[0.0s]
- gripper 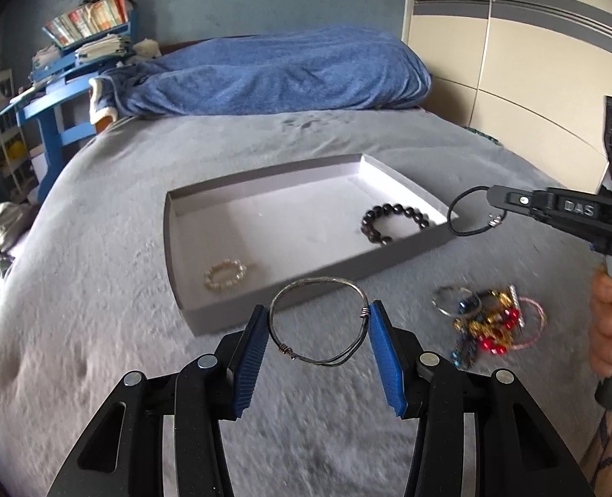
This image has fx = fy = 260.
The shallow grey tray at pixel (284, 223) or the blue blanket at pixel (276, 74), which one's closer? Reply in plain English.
The shallow grey tray, it seems.
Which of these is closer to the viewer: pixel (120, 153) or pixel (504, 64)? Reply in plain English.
That would be pixel (120, 153).
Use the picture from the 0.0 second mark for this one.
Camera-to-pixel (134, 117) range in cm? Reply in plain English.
71.3 centimetres or so.
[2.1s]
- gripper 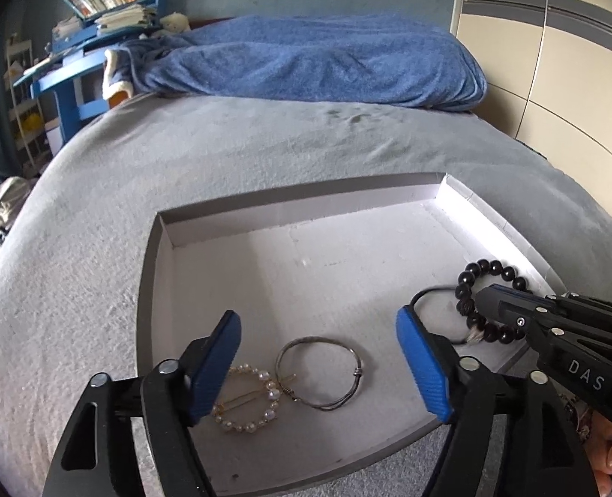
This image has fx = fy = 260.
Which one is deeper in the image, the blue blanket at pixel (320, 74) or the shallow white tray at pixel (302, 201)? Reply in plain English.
Looks like the blue blanket.
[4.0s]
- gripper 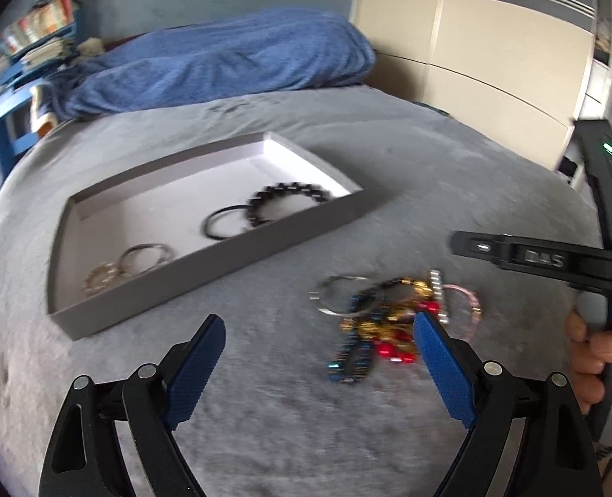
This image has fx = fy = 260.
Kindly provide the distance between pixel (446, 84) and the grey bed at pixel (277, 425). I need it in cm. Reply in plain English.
Around 161.2 centimetres.
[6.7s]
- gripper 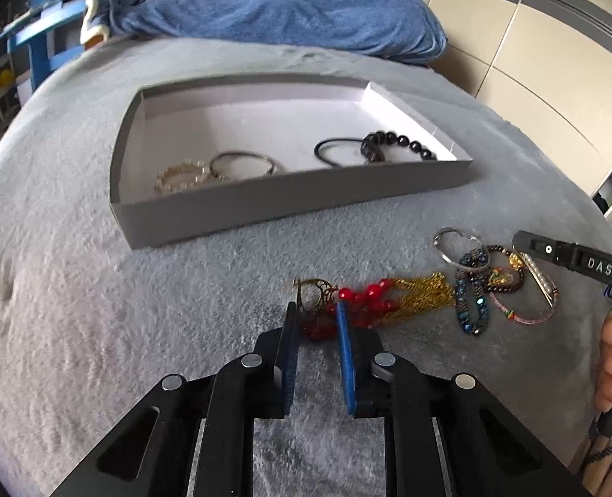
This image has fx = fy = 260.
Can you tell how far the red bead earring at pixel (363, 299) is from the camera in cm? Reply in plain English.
Close to 13.4 centimetres.
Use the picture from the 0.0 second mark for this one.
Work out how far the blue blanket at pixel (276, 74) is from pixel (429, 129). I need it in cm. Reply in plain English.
~58.3 centimetres
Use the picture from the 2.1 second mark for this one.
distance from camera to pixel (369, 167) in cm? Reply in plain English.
Roughly 34.4 centimetres.
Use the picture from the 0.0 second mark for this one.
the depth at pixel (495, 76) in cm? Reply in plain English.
Roughly 95.0 centimetres.
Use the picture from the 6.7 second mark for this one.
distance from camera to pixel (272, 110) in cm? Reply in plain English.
About 25.9 centimetres from the camera.
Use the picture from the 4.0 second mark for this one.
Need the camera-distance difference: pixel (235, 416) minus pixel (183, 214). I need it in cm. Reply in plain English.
Roughly -13.3 centimetres.
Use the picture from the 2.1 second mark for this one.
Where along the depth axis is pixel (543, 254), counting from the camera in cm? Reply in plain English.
Around 22.3 centimetres.
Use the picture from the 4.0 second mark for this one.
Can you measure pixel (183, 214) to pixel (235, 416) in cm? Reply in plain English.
Around 20.7 centimetres, point to point.
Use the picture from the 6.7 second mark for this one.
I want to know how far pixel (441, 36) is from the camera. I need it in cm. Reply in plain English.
Pixel (441, 36) sits about 71.2 centimetres away.
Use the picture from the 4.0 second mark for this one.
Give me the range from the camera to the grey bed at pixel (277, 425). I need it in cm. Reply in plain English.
Somewhere near 12.5 centimetres.
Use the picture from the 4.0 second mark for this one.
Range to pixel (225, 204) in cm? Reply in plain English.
Pixel (225, 204) sits about 27.4 centimetres away.
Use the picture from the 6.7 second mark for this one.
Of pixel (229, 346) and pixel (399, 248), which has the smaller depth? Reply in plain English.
Should be pixel (229, 346).
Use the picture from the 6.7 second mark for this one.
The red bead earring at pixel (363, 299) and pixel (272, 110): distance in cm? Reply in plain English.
Just about 22.6 centimetres.
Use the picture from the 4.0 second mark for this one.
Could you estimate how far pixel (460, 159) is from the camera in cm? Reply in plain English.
Estimated at 43.4 centimetres.
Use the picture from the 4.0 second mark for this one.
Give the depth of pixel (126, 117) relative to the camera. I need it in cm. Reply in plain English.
I'd say 61.0 centimetres.
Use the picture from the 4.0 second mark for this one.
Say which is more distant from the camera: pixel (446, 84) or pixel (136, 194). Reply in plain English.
Pixel (446, 84) lies farther out.
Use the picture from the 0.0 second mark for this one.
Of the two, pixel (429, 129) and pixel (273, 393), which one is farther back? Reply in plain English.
Pixel (429, 129) is more distant.
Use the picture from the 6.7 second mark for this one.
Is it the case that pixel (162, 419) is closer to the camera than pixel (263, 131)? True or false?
true
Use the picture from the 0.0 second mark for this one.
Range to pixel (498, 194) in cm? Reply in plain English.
Estimated at 17.5 centimetres.
